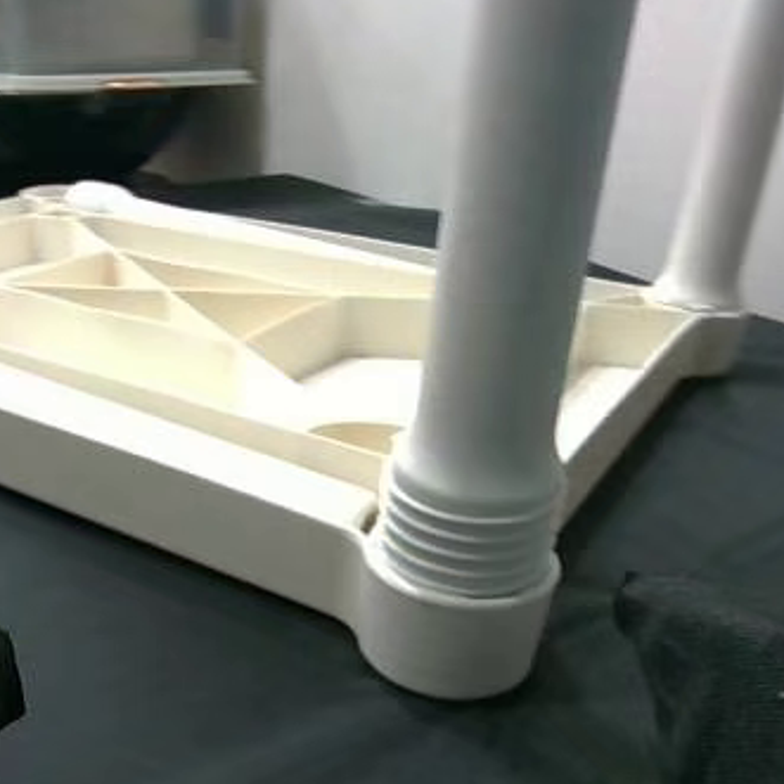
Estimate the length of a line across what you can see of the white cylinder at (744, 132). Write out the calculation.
Actual size ≈ 3.5 cm
Edges: (704, 123), (773, 140)
Size in the image = √((773 − 704)² + (140 − 123)²) = 71 px
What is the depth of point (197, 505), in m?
0.339
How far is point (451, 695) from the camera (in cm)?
28.1
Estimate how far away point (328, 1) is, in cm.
95.5
